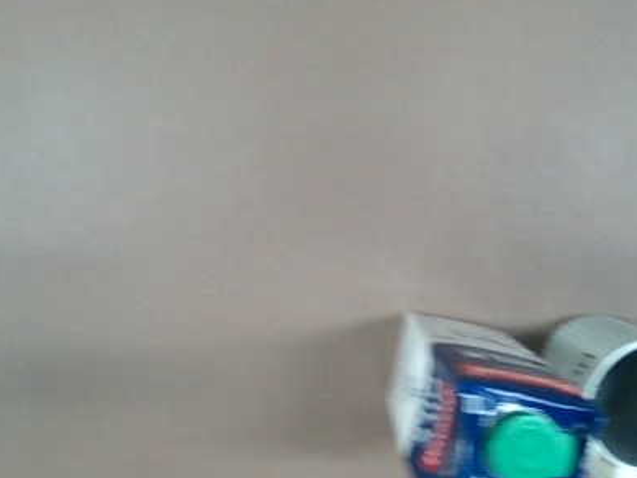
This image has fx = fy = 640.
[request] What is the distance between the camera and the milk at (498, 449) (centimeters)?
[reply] 25.7 cm
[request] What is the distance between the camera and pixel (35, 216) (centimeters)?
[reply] 46.7 cm
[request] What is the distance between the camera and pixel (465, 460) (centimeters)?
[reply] 26.3 cm
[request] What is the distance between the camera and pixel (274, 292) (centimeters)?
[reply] 46.3 cm
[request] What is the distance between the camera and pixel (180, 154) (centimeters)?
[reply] 46.0 cm
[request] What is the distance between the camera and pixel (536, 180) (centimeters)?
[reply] 45.2 cm
